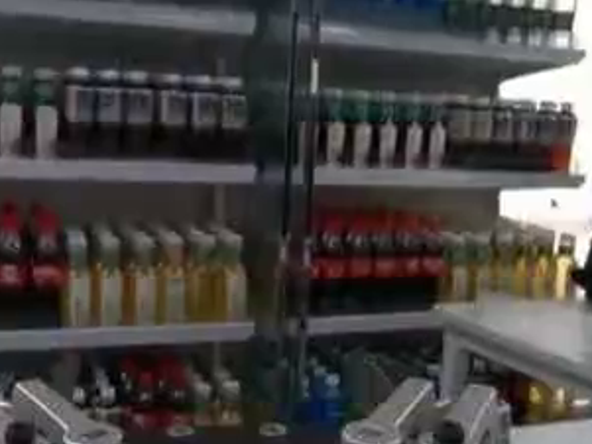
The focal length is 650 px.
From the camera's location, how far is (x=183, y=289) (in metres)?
1.435

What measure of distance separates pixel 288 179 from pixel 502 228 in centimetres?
83.0

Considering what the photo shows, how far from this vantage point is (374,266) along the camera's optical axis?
1.659 m

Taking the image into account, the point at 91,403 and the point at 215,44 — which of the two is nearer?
the point at 91,403

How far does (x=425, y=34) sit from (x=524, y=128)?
0.389 m

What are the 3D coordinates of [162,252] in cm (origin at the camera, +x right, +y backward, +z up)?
(-30.1, -142.9, -6.9)

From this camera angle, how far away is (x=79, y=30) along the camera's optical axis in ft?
4.769

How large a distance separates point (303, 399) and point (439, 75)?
1.037 metres

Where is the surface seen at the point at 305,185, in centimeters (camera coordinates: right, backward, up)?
(1.5, -139.6, 7.7)

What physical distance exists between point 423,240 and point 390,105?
0.351m

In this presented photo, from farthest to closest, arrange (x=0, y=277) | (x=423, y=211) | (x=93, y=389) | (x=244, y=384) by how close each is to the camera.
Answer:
(x=423, y=211), (x=244, y=384), (x=93, y=389), (x=0, y=277)

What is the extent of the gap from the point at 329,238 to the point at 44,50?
2.783 feet

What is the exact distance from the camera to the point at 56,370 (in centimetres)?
146.5

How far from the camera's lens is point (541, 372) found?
130.7cm

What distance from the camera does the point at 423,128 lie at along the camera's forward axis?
5.691ft

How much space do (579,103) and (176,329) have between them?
6.438ft

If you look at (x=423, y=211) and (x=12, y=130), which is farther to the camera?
(x=423, y=211)

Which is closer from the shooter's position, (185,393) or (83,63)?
(185,393)

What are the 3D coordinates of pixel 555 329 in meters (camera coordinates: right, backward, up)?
(0.504, -1.411, -0.212)

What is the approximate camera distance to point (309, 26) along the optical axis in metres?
1.390

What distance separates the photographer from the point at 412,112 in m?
1.709

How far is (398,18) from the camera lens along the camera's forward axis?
1720mm

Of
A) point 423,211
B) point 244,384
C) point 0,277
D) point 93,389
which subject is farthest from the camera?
point 423,211
